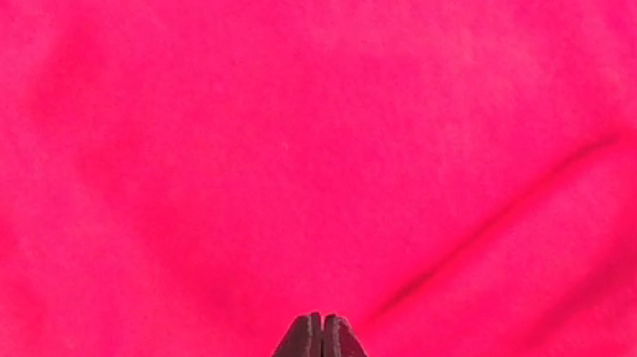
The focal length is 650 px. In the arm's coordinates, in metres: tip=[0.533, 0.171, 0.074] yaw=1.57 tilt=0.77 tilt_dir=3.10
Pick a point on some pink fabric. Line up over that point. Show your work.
Pink fabric: pixel (134, 107)
Going straight down, the gripper lands at: (316, 293)
Error right in the image ≈ -0.053 m
Error up in the image ≈ 0.056 m
Image right, in the arm's axes = (cos(yaw), sin(yaw)) = (cos(1.57), sin(1.57)) = (0.001, 1.000)
Image up, in the arm's axes = (-sin(yaw), cos(yaw)) = (-1.000, 0.001)
Move = error right × image right + error up × image up = -0.053 × (0.001, 1.000) + 0.056 × (-1.000, 0.001) = (-0.056, -0.053) m
Goal = tip + move = (0.533, 0.171) + (-0.056, -0.053) = (0.477, 0.118) m
Distance to move = √((-0.056)² + (-0.053)²) = 0.077 m
Lined up to begin with (within 0.02 m)? 0.077 ≥ 0.02, so no
